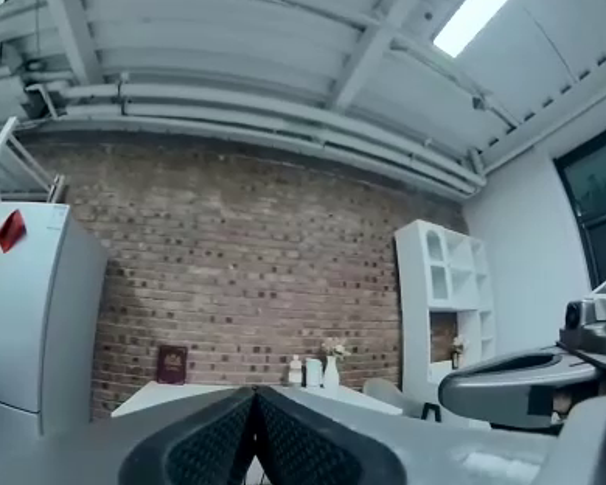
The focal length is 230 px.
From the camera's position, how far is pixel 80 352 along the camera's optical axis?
0.75 meters

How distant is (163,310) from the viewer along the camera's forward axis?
1.18 meters

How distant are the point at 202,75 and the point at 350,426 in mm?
2128

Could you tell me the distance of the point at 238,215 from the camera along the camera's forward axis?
156.4 centimetres

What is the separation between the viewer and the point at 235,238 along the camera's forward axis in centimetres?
150.1

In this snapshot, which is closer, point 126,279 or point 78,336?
point 78,336

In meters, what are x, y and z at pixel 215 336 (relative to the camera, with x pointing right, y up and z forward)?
(-0.510, -0.559, 1.249)

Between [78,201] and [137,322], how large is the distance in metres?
0.97

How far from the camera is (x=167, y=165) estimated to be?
4.878 ft

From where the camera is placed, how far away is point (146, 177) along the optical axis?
1400 millimetres

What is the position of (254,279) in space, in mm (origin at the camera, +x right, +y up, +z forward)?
(-310, -233, 1459)

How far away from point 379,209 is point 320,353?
1.32 m

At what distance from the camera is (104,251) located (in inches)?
41.04

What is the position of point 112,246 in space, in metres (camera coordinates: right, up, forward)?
(-1.179, 0.002, 1.172)

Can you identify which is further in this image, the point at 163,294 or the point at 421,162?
the point at 421,162

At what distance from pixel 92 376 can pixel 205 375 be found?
70.0 centimetres

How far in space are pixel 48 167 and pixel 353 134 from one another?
2.40m

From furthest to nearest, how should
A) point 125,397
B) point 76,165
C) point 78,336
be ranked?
point 76,165 → point 125,397 → point 78,336

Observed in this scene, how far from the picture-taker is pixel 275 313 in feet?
4.72

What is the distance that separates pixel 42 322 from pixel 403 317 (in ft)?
7.00

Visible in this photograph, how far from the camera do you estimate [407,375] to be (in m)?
1.54

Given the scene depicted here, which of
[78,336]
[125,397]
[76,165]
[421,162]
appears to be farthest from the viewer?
[421,162]
